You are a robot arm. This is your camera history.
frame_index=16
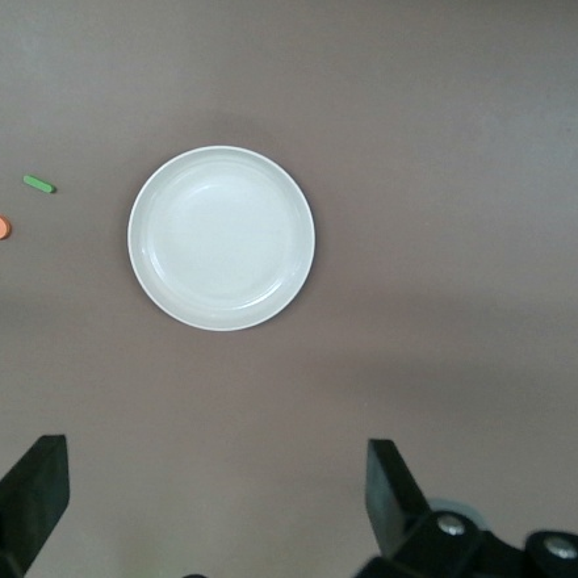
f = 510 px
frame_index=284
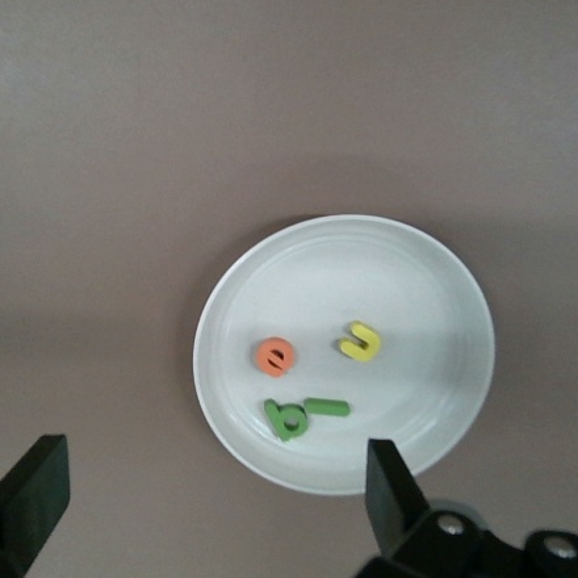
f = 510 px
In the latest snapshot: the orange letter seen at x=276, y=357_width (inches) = 1.0
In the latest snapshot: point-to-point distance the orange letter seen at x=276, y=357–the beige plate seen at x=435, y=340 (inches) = 4.3
